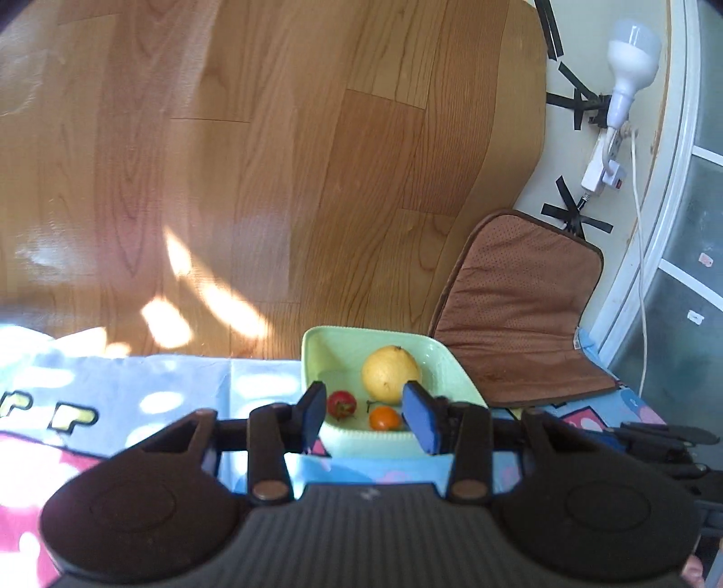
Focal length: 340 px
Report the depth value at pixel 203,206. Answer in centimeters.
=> 31.2 cm.
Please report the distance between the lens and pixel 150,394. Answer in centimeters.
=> 27.3 cm.
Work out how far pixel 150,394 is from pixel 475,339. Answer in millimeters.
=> 447 mm.
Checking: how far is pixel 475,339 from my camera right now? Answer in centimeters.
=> 50.6 cm.
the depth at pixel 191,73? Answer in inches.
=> 9.2 in.
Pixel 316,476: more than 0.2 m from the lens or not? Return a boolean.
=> True
